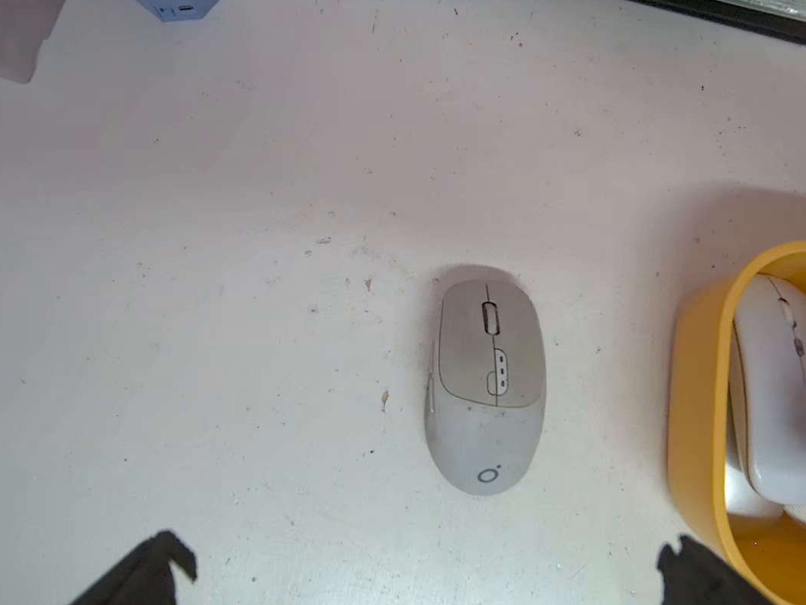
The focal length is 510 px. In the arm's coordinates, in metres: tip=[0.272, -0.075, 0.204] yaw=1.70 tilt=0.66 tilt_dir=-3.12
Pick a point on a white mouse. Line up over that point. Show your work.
White mouse: at (486, 380)
Going straight down, the gripper lands at: (389, 446)
Error right in the image ≈ 0.048 m
Error up in the image ≈ 0.034 m
Image right, in the arm's axes = (cos(yaw), sin(yaw)) = (cos(1.70), sin(1.70)) = (-0.129, 0.992)
Image up, in the arm's axes = (-sin(yaw), cos(yaw)) = (-0.992, -0.129)
Move = error right · image right + error up · image up = 0.048 · (-0.129, 0.992) + 0.034 · (-0.992, -0.129) = (-0.040, 0.043) m
Goal = tip + move = (0.272, -0.075) + (-0.040, 0.043) = (0.232, -0.032) m
Length of the move = √((-0.040)² + 0.043²) = 0.059 m
Already lined up (within 0.02 m)? 0.059 ≥ 0.02, so no
